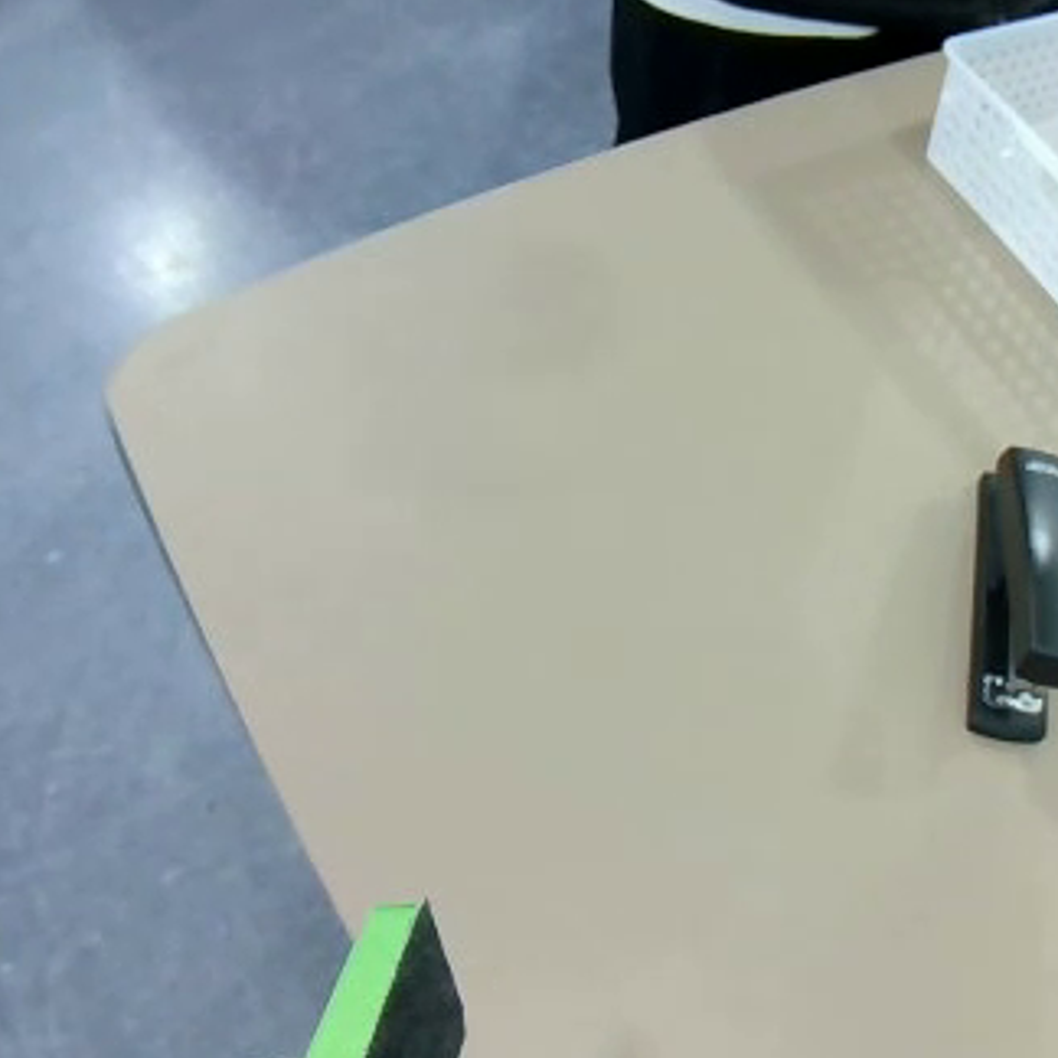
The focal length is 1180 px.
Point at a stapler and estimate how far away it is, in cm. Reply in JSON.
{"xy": [1040, 589], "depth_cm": 42.8}
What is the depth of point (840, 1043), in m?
0.397
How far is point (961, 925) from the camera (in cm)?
42.2
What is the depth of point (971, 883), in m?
0.430
